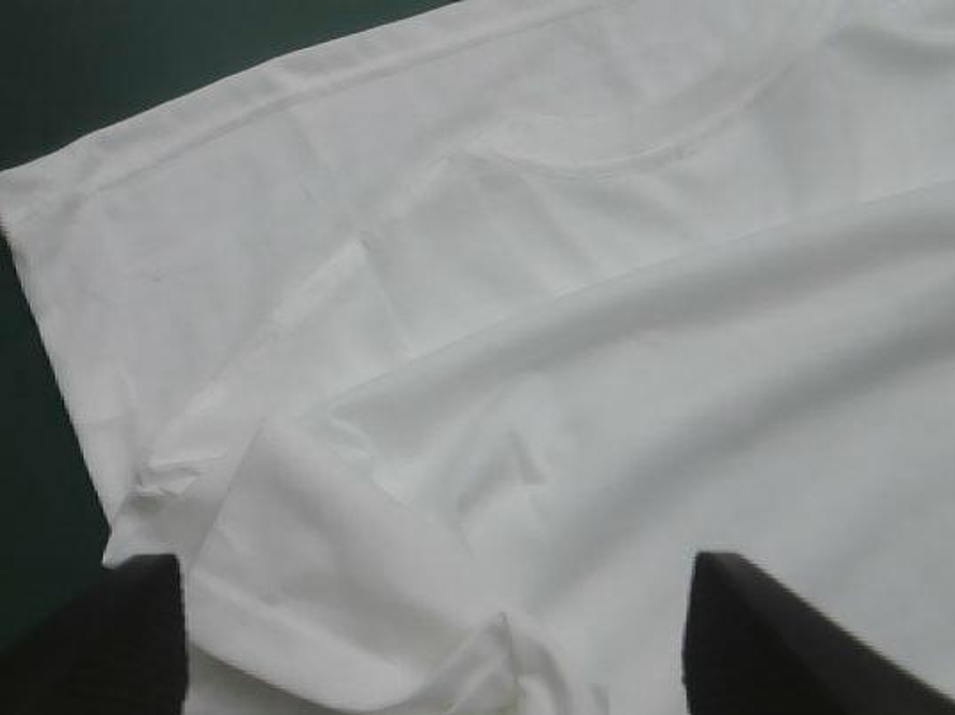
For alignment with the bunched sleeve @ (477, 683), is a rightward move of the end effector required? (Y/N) Y
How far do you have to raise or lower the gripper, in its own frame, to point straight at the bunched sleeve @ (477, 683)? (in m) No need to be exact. It's 0.13 m down in the gripper's frame.
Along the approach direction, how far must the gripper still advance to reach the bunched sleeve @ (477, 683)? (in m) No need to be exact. Something like 0.14 m.
